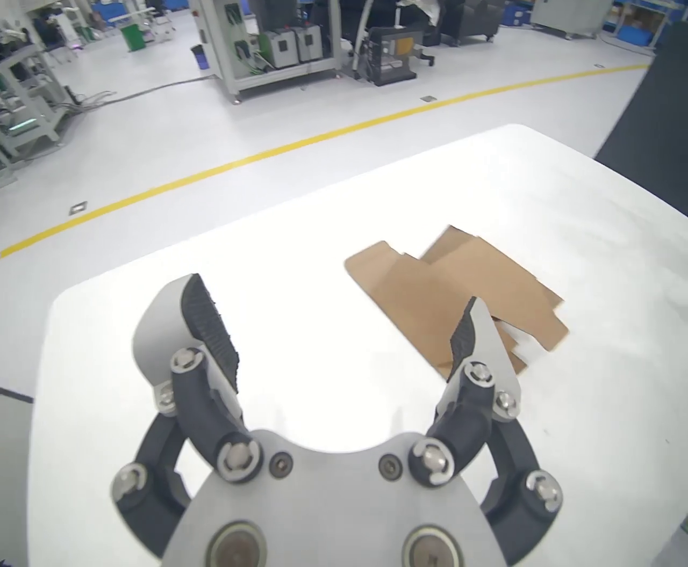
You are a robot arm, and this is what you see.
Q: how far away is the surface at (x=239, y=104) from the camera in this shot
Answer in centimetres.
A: 241.4 centimetres or so.
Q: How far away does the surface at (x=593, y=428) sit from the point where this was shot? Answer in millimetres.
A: That's 228 millimetres.
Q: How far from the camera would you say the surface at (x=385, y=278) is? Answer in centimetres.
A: Its depth is about 33.0 centimetres.
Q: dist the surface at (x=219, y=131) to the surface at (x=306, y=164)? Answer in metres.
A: I get 0.987 metres.
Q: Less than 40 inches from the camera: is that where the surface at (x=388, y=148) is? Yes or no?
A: no
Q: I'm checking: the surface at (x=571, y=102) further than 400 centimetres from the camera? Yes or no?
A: no
